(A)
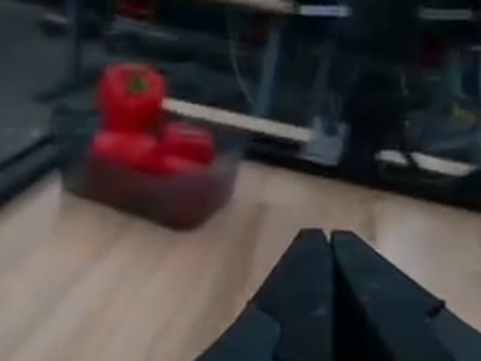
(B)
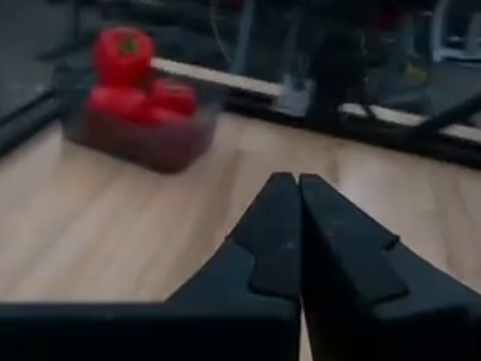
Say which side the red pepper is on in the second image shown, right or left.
left
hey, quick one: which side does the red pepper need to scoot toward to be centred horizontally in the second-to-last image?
right
